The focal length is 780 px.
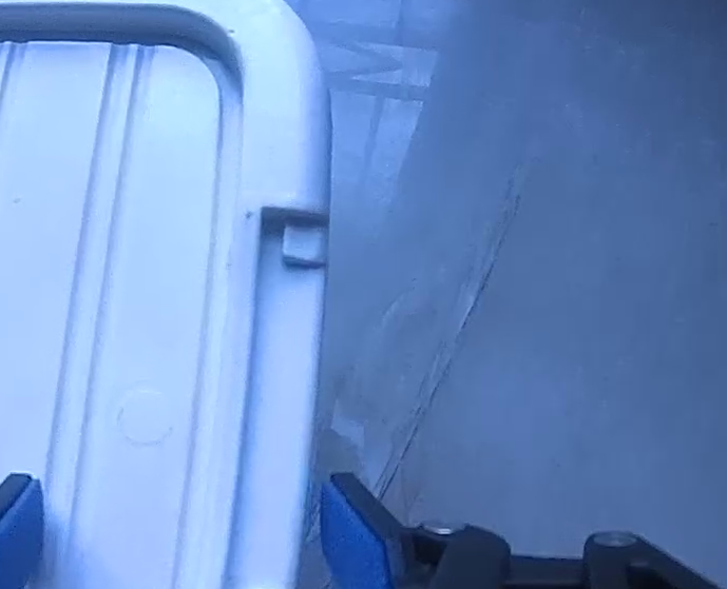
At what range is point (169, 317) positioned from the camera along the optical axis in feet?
0.575

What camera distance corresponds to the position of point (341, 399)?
338 millimetres

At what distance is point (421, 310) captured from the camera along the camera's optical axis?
352 mm

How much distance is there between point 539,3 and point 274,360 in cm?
31.0

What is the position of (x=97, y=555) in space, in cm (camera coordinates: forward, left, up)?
(15.5, 5.5, -5.6)

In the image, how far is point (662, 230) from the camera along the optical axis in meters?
0.375

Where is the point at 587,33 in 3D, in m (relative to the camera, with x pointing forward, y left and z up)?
(0.402, -0.126, 0.138)

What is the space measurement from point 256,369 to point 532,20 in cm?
30.2

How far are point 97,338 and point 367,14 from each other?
0.275 metres

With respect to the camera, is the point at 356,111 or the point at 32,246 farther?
the point at 356,111

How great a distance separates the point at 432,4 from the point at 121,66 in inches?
9.72

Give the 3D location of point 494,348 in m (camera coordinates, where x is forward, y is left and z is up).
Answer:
(0.350, -0.059, -0.023)

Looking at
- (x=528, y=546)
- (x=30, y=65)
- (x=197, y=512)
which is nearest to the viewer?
(x=197, y=512)

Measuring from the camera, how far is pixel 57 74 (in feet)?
0.618

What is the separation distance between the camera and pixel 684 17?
1.353 feet

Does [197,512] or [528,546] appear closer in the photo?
[197,512]

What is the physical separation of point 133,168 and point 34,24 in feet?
0.168

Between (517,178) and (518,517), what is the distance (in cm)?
15.6

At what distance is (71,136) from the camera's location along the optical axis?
0.185 meters

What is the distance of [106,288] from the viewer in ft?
0.578

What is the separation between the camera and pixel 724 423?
0.353 metres

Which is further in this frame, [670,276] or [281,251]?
[670,276]

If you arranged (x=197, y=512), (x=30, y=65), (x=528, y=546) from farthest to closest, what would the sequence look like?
1. (x=528, y=546)
2. (x=30, y=65)
3. (x=197, y=512)
